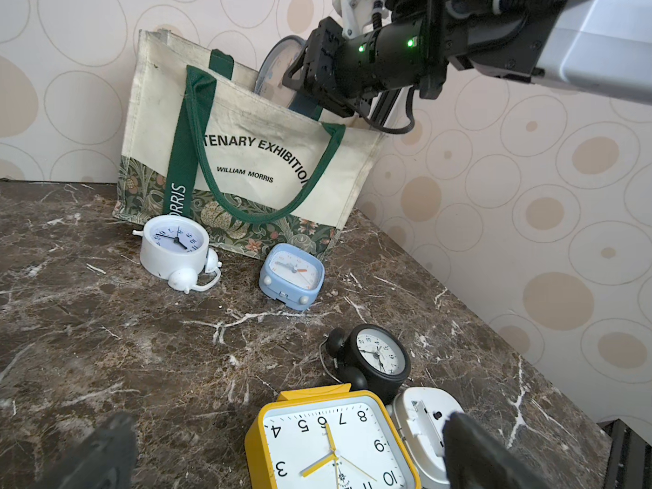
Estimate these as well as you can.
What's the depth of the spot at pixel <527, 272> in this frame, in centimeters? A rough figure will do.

About 68 cm

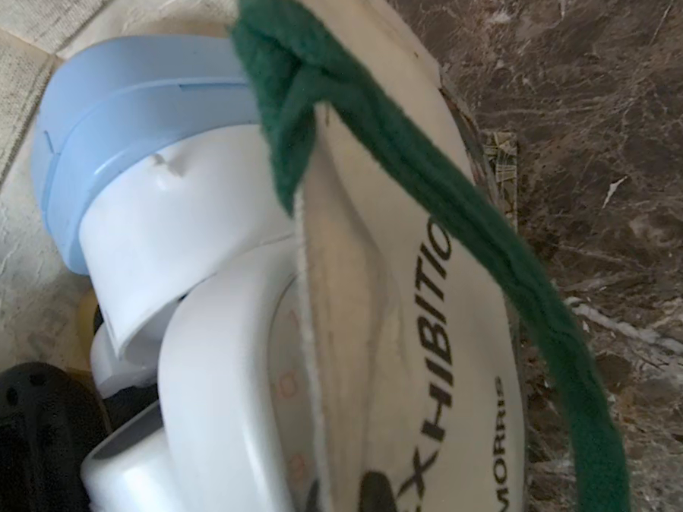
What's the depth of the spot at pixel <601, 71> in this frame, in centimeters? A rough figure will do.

About 27 cm

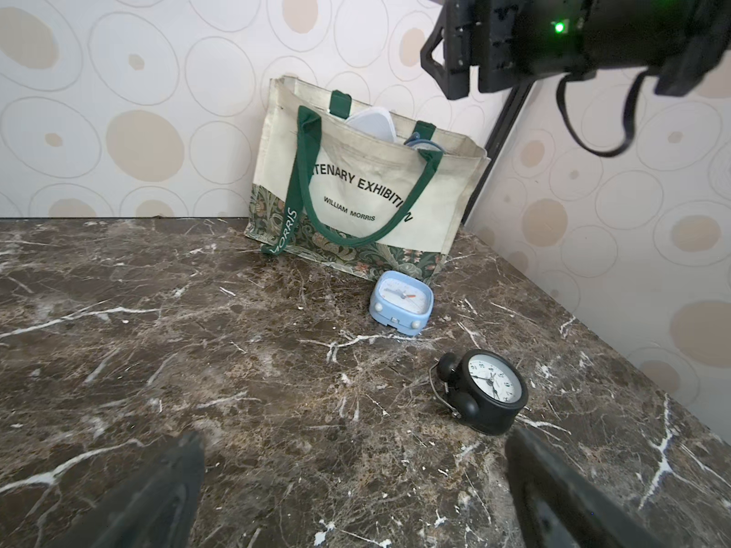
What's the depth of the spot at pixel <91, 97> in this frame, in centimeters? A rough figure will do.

About 41 cm

